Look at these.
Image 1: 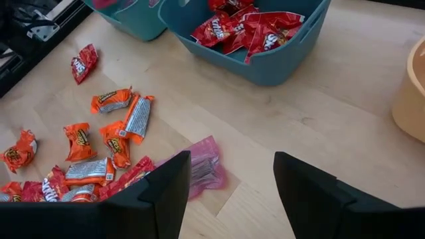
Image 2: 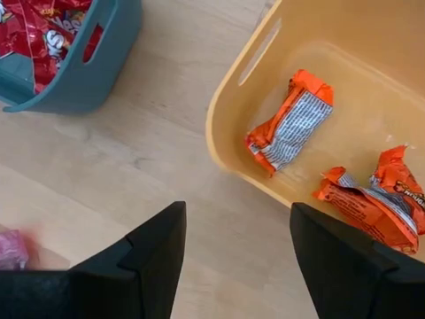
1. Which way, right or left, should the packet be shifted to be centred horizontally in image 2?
left
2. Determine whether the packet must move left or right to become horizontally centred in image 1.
right
